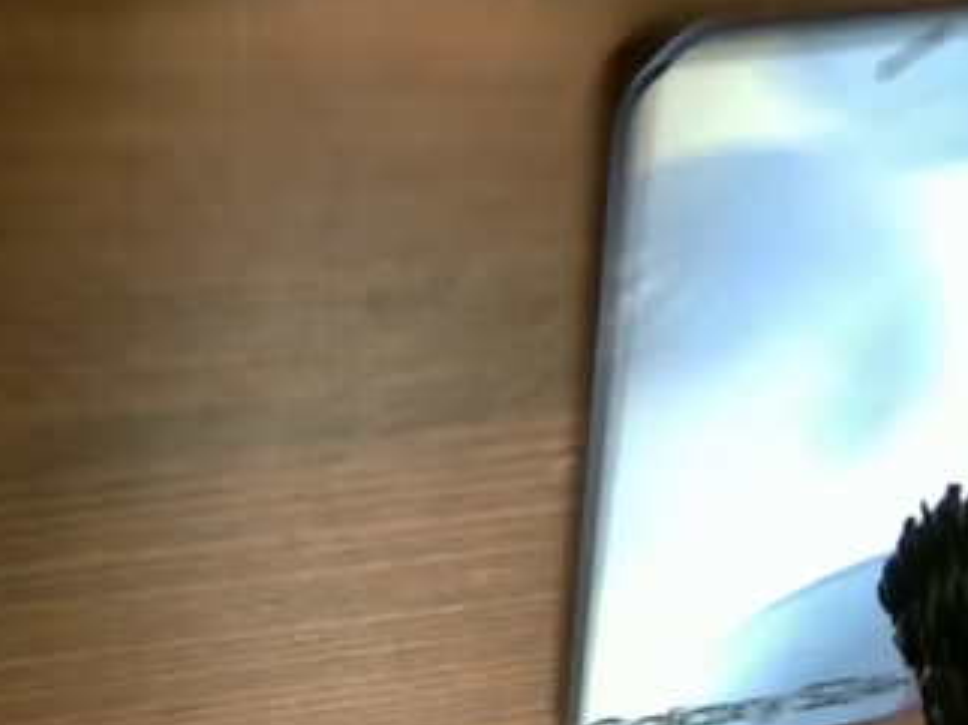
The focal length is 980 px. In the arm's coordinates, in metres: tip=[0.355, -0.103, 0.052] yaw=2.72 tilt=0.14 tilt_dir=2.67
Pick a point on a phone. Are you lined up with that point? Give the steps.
Phone: pixel (879, 157)
Going straight down, the gripper lands at: (309, 274)
Gap right in the picture: about 0.084 m
Gap up in the picture: about 0.017 m
Picture right, in the arm's axes = (cos(yaw), sin(yaw)) = (cos(2.72), sin(2.72)) = (-0.912, 0.409)
Picture up, in the arm's axes = (-sin(yaw), cos(yaw)) = (-0.409, -0.912)
Move = gap right * picture right + gap up * picture up = 0.084 * (-0.912, 0.409) + 0.017 * (-0.409, -0.912) = (-0.084, 0.019) m
Target = tip + move = (0.355, -0.103) + (-0.084, 0.019) = (0.271, -0.084) m
Distance to move = sqrt((-0.084)^2 + 0.019^2) = 0.086 m
Lined up (within 0.02 m)? 0.086 >= 0.02, so no
